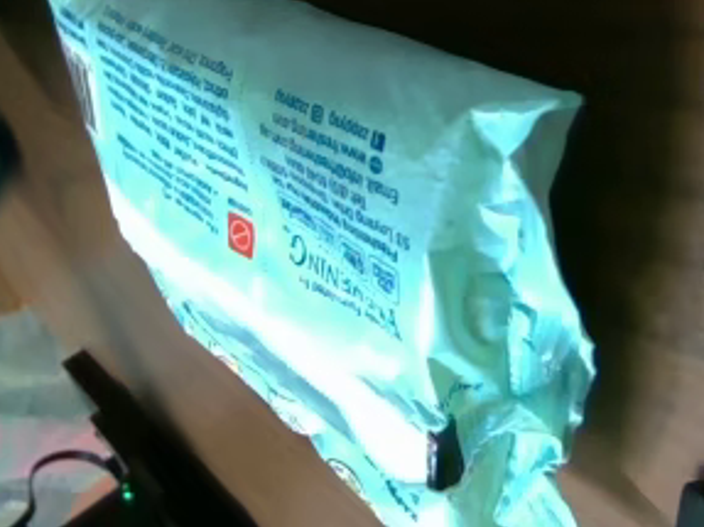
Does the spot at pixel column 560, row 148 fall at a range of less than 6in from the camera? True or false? true
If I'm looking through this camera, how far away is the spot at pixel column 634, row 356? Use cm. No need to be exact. 9
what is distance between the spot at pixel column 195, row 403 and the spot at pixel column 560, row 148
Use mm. 288
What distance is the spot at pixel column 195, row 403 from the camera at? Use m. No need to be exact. 0.33
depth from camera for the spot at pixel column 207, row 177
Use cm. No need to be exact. 10
